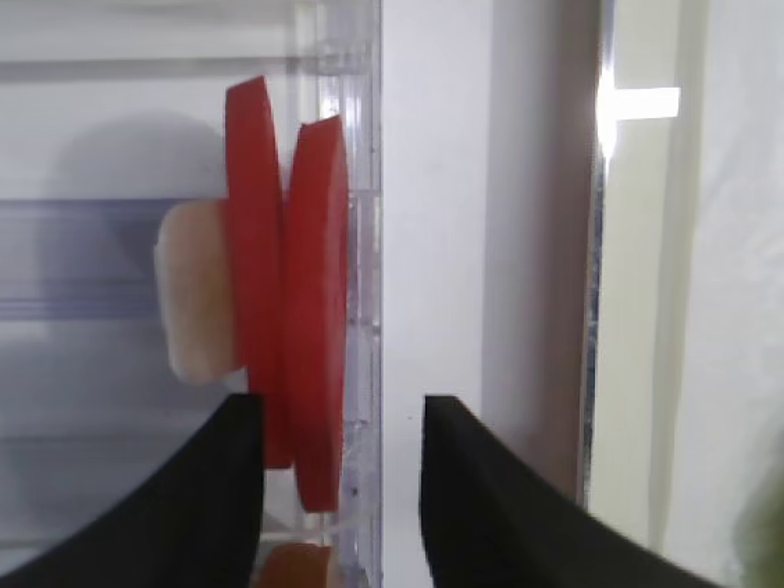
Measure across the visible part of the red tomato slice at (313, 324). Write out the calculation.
Real span ≈ 7.2 cm
Edge pixels: (309, 510), (319, 123)
Span in pixels = √((319 - 309)² + (510 - 123)²) = 387 px
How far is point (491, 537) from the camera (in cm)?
7.7
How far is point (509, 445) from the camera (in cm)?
20.5
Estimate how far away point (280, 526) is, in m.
0.211
